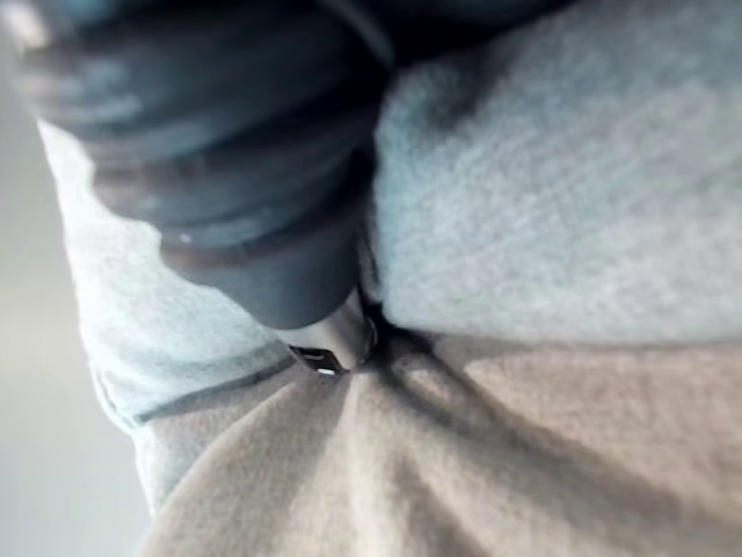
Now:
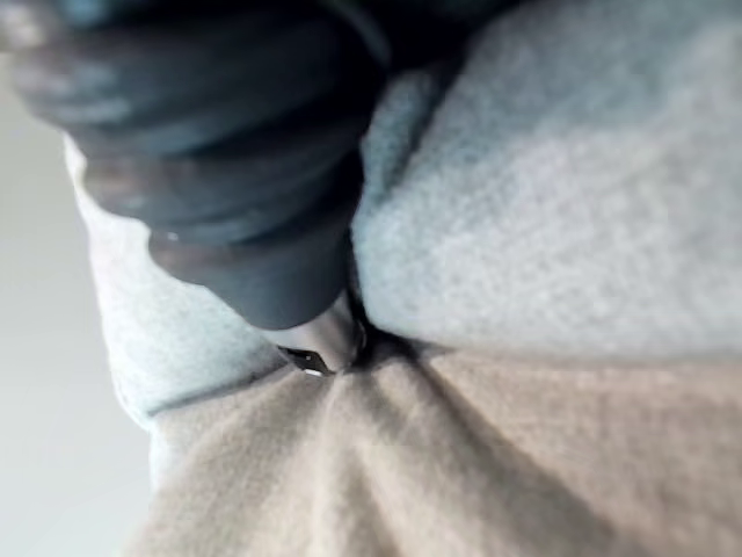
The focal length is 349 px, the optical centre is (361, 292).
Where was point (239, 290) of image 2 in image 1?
moved
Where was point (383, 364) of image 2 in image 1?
moved
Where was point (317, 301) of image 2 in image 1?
moved
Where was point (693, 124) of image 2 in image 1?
out of view
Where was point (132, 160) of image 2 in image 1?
moved
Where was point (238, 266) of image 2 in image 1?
moved
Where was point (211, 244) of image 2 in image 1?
moved
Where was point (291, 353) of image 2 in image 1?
on the gripper
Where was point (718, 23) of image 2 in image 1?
out of view
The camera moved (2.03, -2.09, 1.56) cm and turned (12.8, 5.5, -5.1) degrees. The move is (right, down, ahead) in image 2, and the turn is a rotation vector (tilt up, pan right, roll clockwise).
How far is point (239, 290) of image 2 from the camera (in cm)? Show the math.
In image 1: it moved, so can't triangulate
Estimated depth: about 6.8 cm
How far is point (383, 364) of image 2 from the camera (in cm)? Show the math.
In image 1: it moved, so can't triangulate
Estimated depth: about 8.2 cm
